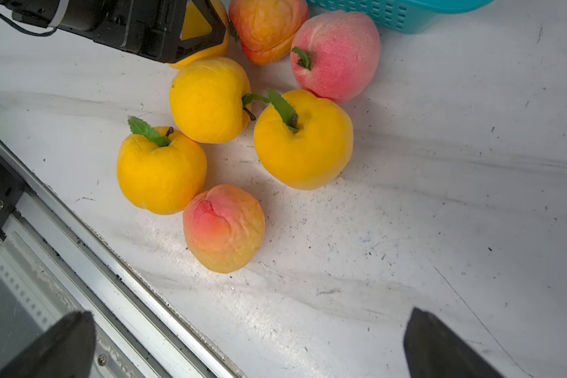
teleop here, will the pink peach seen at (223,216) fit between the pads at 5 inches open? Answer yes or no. Yes
